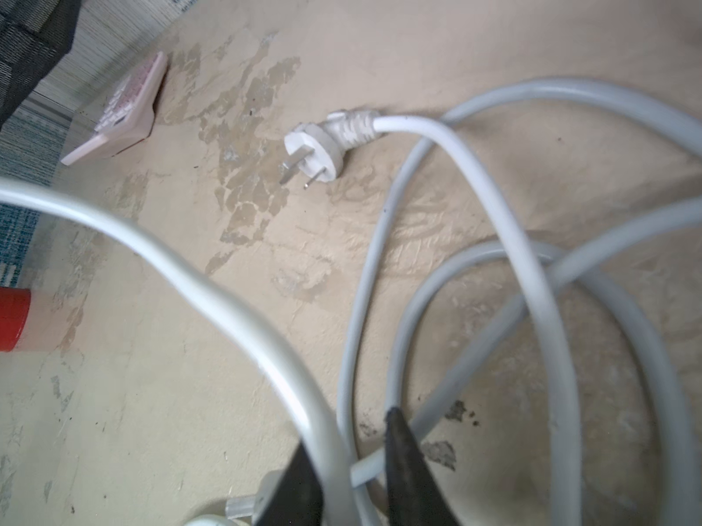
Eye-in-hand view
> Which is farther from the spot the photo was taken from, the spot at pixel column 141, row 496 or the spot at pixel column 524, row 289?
The spot at pixel column 141, row 496.
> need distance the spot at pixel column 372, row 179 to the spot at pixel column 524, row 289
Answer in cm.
10.3 cm.
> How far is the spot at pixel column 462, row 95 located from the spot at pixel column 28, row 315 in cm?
63.5 cm.
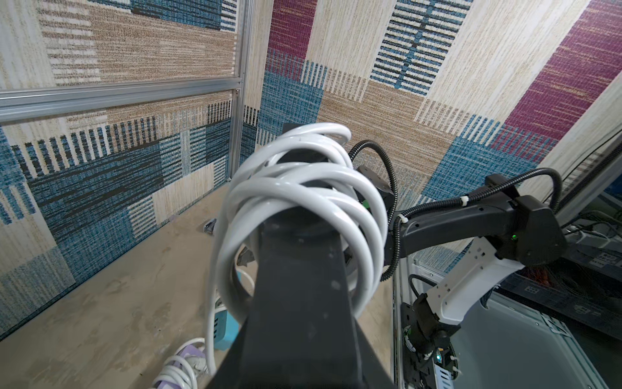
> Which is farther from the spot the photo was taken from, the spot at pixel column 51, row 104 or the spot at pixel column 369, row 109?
The spot at pixel column 369, row 109.
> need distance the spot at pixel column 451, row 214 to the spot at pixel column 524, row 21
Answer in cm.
46.3 cm.
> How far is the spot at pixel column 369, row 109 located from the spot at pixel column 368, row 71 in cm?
9.6 cm.
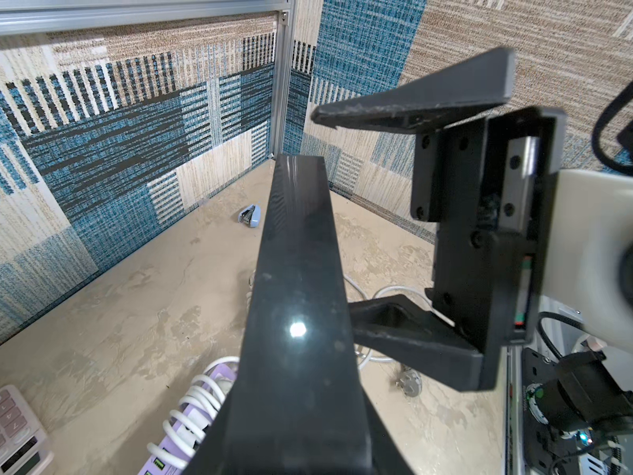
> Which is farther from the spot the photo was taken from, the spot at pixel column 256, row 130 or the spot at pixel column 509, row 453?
The spot at pixel column 256, row 130.
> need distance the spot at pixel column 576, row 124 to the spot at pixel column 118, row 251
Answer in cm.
86.6 cm.
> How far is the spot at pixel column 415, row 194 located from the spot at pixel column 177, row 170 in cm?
52.4 cm.
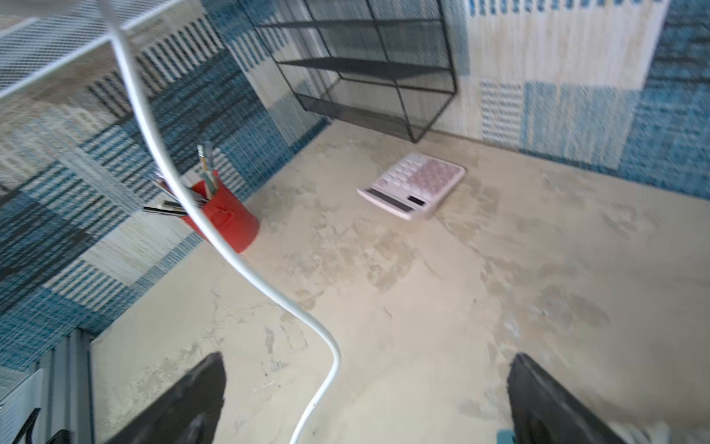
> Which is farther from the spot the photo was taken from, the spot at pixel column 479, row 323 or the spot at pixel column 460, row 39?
The spot at pixel column 460, row 39.
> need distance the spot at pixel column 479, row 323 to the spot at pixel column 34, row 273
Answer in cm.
76.1 cm.
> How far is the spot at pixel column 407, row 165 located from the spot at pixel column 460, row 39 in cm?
19.7 cm.
